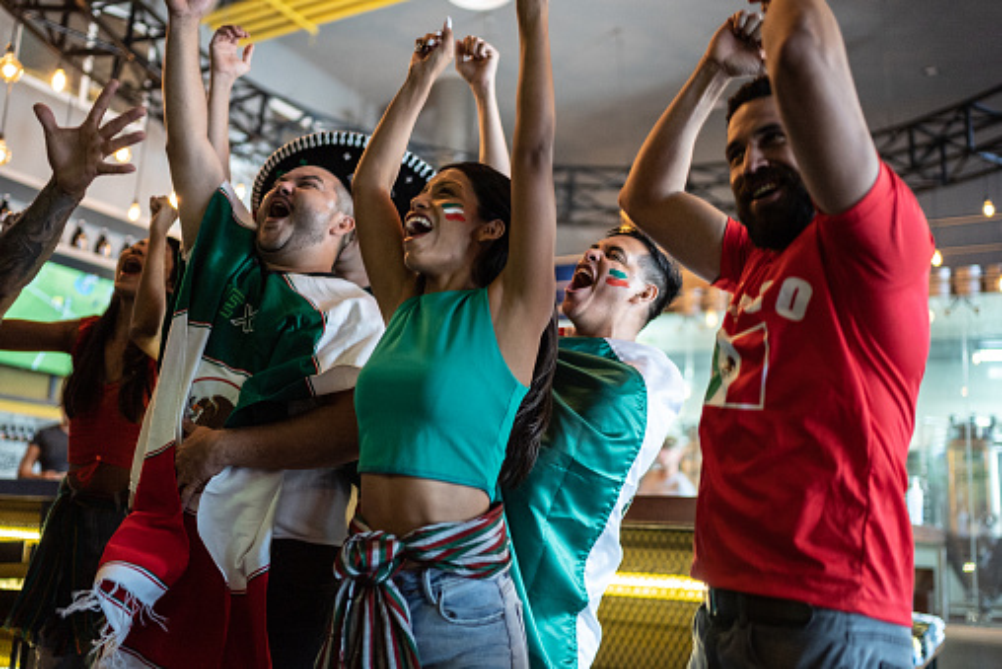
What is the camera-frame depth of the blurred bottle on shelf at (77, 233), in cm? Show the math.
Opposite edges: (81, 221), (75, 248)
Actual size across the view ≈ 26.4 cm
Size in the image = √((81 − 75)² + (248 − 221)²) = 28 px
Focal length ≈ 910 px
Depth = focal length × actual size / size in the image = 910 × 26.4 / 28 = 858.0 cm
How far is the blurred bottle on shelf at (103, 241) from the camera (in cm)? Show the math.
Opposite edges: (103, 229), (102, 256)
Actual size across the view ≈ 25.8 cm
Size in the image = √((103 − 102)² + (256 − 229)²) = 27 px
Depth = focal length × actual size / size in the image = 910 × 25.8 / 27 = 869.6 cm
